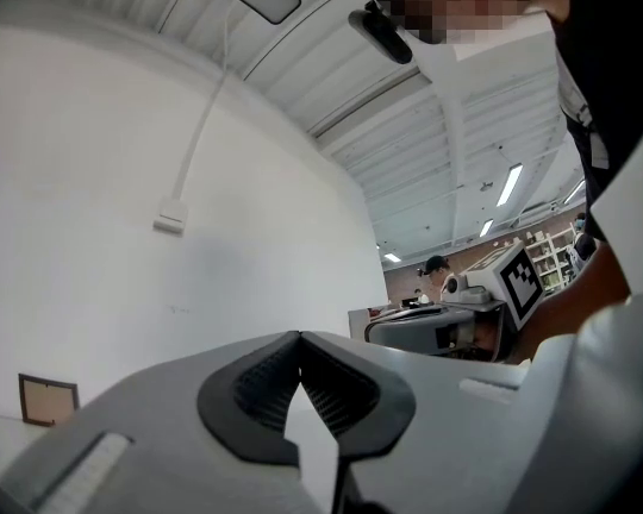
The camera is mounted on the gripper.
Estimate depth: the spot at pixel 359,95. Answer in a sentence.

The estimated depth of the spot at pixel 359,95 from the camera is 126.7 cm.

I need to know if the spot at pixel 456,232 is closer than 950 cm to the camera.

yes

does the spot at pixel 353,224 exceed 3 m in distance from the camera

no

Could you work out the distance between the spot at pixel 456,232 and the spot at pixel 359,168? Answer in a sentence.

The spot at pixel 359,168 lies at a distance from the spot at pixel 456,232 of about 399.9 cm.

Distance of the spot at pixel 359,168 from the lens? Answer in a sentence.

Seen from the camera, the spot at pixel 359,168 lies at a depth of 222.9 cm.

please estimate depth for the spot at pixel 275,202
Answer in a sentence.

From the viewpoint of this photo, the spot at pixel 275,202 is 89.5 cm away.

